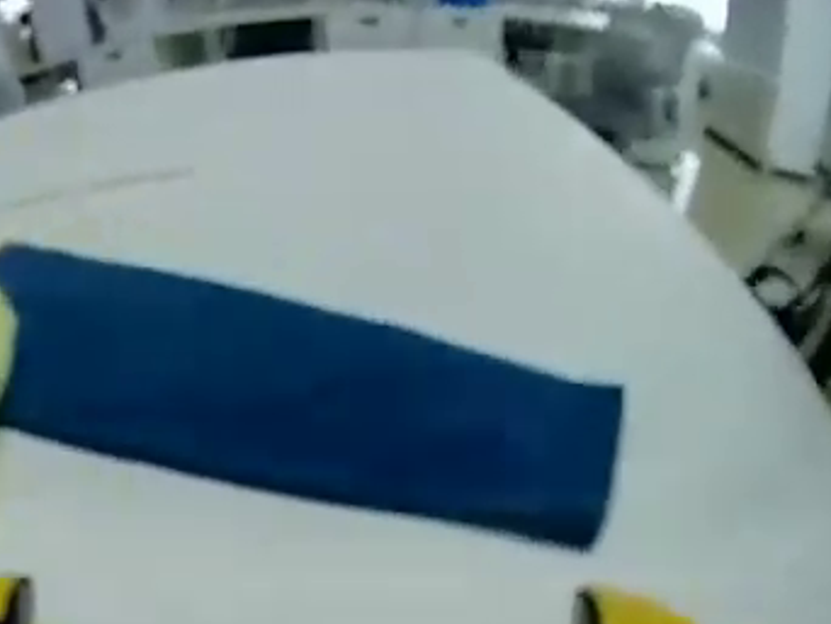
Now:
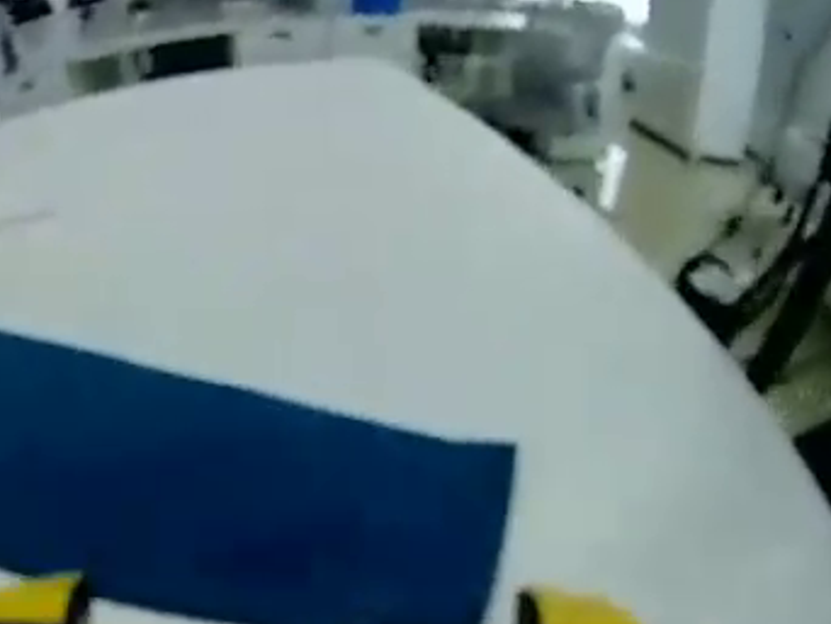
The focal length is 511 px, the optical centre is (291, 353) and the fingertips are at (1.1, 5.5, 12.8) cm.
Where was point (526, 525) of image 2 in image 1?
[628, 466]
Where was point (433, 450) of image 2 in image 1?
[551, 387]
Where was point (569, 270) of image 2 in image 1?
[657, 255]
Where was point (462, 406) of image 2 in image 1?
[574, 355]
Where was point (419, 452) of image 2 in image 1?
[538, 388]
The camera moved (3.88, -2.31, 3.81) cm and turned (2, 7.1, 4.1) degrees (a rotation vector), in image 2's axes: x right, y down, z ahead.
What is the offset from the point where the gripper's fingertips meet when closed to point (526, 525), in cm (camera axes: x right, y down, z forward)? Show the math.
Match in image 1: (628, 466)
Lens distortion: too large to triangulate
Depth ≈ 16.6 cm
Right of the camera ≈ 8.6 cm
Down from the camera ≈ 6.3 cm
Offset = (right, down, depth) − fingertips = (8.6, 6.3, 16.6) − (1.1, 5.5, 12.8) = (7.5, 0.8, 3.8) cm
Between the fingers? no
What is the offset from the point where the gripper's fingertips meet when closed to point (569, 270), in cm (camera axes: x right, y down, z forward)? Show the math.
Match in image 1: (657, 255)
Lens distortion: too large to triangulate
Depth ≈ 28.5 cm
Right of the camera ≈ 17.5 cm
Down from the camera ≈ -5.2 cm
Offset = (right, down, depth) − fingertips = (17.5, -5.2, 28.5) − (1.1, 5.5, 12.8) = (16.4, -10.7, 15.7) cm
Between the fingers? no
